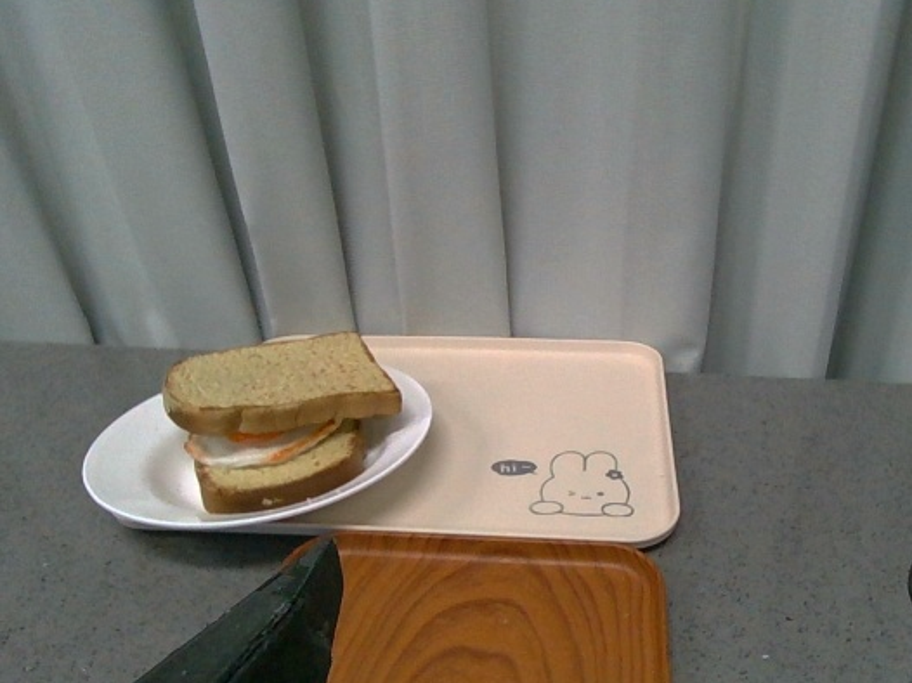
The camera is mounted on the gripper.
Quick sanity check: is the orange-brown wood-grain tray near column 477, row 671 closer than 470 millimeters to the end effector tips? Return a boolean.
true
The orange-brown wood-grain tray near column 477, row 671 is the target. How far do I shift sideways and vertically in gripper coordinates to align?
48 millimeters left and 227 millimeters down
